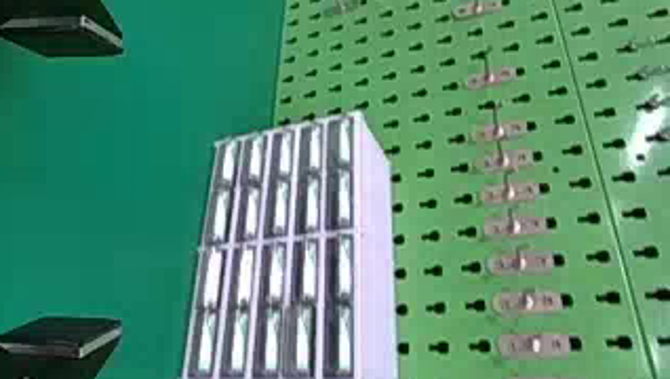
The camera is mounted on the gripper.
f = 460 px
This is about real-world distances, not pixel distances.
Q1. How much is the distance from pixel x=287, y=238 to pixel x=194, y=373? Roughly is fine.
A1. My estimate is 19 centimeters.

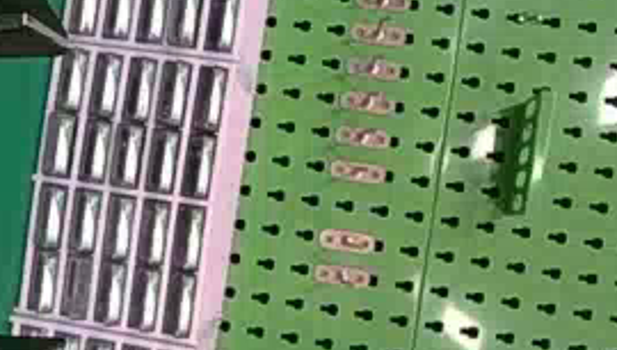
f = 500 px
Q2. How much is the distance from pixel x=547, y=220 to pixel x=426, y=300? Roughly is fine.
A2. My estimate is 20 centimeters.

